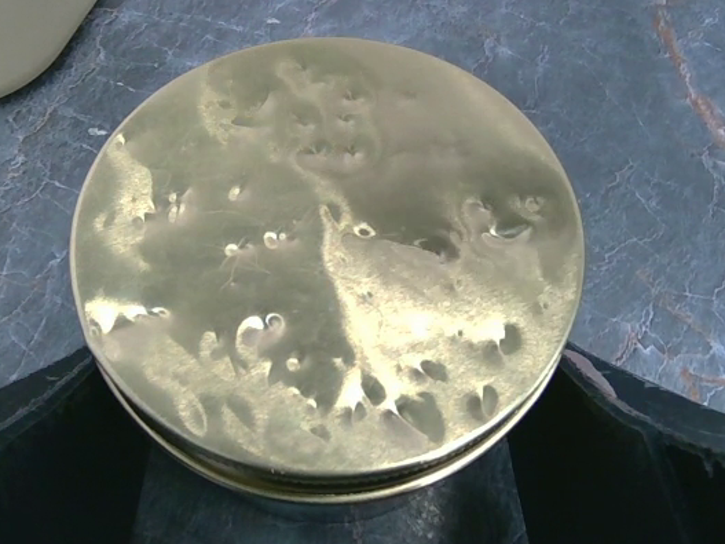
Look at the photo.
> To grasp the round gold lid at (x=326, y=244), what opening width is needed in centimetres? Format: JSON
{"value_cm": 7.8}
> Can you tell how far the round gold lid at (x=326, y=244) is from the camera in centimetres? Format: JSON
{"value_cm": 9.1}
